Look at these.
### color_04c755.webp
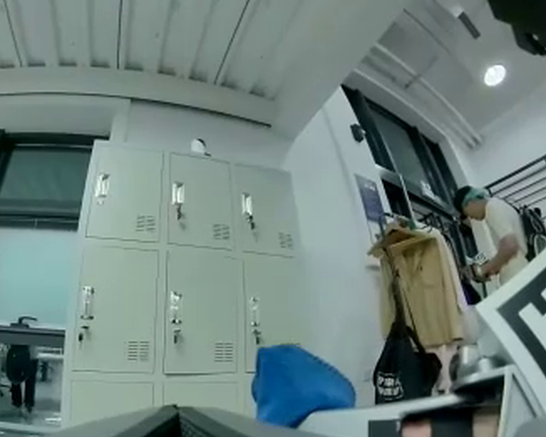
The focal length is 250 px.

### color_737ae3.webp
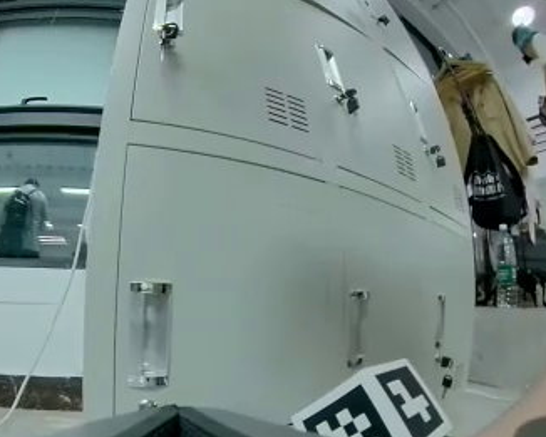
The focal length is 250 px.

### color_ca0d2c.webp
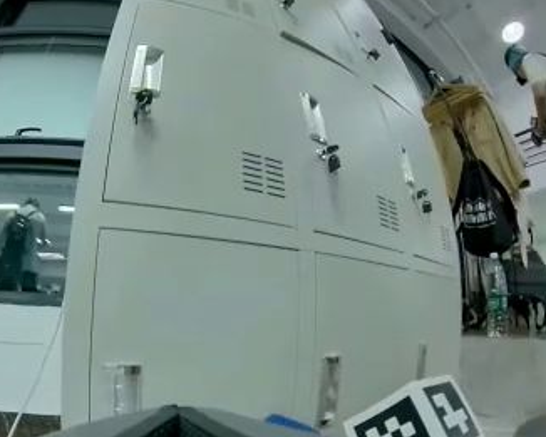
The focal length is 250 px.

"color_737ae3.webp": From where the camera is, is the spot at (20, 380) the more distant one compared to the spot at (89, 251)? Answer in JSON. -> {"answer": true}
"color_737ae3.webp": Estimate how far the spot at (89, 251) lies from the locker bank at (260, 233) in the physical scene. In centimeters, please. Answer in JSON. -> {"answer_cm": 18.8}
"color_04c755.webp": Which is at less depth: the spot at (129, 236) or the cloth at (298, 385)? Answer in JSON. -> {"answer": "cloth at (298, 385)"}
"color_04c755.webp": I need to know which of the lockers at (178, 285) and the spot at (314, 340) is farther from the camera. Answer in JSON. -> {"answer": "spot at (314, 340)"}
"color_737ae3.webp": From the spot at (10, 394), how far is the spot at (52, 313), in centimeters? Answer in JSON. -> {"answer_cm": 24.5}
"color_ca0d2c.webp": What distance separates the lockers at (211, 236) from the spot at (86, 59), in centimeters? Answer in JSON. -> {"answer_cm": 153.4}
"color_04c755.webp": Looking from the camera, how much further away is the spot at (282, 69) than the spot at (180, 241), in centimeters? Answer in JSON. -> {"answer_cm": 108.1}
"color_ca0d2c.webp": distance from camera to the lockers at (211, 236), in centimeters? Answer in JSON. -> {"answer_cm": 30.0}
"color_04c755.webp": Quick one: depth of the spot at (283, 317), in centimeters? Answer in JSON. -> {"answer_cm": 95.9}
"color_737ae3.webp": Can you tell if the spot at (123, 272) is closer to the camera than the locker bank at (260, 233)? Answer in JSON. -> {"answer": true}
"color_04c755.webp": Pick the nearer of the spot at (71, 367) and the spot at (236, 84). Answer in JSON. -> {"answer": "spot at (71, 367)"}
